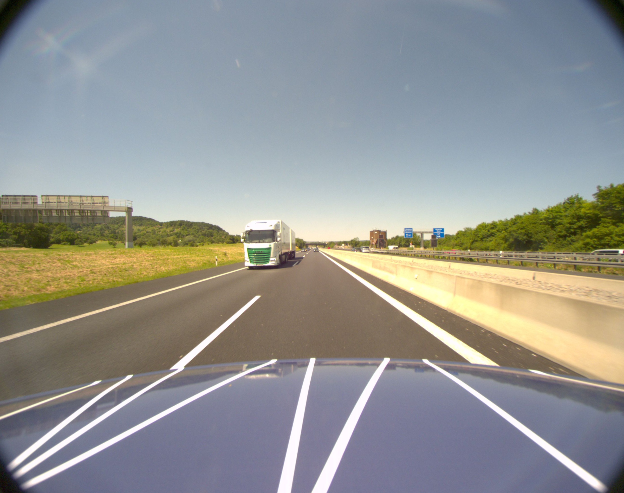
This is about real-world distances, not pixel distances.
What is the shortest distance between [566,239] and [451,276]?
56.9 metres

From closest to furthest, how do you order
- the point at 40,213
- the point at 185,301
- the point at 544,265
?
the point at 185,301, the point at 544,265, the point at 40,213

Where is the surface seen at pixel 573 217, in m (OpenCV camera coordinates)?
(50.27, -6.07, 42.34)

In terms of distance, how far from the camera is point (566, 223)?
142ft

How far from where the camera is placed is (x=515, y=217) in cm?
5847

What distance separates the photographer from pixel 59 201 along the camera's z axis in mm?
32277

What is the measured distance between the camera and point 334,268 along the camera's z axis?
16.3 m

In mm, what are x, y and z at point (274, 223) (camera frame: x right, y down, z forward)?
(-3235, -2111, 18052)

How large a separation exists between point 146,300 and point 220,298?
2.51 metres

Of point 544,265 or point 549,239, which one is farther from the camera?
point 549,239

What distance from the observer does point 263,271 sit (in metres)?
15.9

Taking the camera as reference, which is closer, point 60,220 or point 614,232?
point 60,220

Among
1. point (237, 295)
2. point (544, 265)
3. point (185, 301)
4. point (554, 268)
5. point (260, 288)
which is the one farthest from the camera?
point (544, 265)

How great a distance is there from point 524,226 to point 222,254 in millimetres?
67930

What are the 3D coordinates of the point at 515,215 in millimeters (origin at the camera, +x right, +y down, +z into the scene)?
(54145, -9064, 58816)

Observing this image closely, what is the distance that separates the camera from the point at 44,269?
12.5m

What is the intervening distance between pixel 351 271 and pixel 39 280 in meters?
16.7

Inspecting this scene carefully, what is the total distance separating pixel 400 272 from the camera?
7867 millimetres

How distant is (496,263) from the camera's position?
2443cm

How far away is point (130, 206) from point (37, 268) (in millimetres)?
24759

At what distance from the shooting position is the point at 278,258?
16926 mm

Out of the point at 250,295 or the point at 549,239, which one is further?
the point at 549,239

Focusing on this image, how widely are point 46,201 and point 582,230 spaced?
90184 mm
